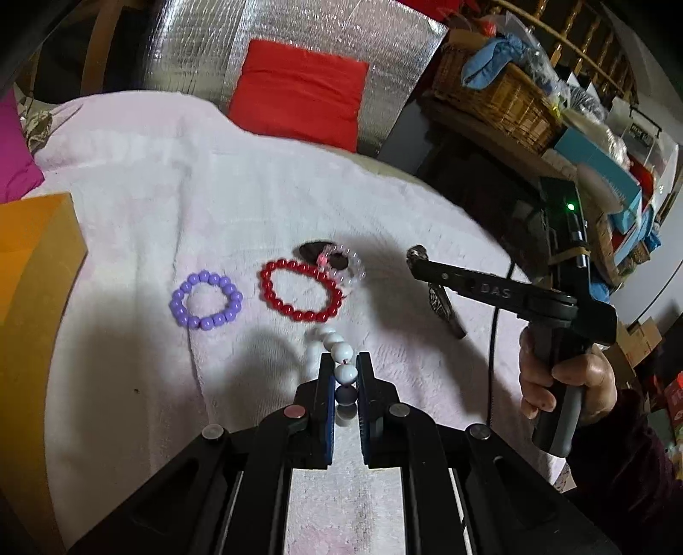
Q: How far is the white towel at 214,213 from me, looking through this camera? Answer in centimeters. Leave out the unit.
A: 24.3
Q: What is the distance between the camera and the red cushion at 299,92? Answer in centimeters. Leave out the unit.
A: 57.8
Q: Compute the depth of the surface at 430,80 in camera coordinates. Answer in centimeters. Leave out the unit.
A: 68.6
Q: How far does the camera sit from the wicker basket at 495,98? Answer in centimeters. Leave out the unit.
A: 46.5
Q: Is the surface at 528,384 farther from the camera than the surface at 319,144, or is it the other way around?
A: surface at 319,144
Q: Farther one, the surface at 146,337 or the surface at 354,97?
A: surface at 354,97
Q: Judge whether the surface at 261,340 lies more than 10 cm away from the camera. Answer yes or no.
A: yes
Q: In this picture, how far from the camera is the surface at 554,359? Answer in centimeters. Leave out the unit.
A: 14.4
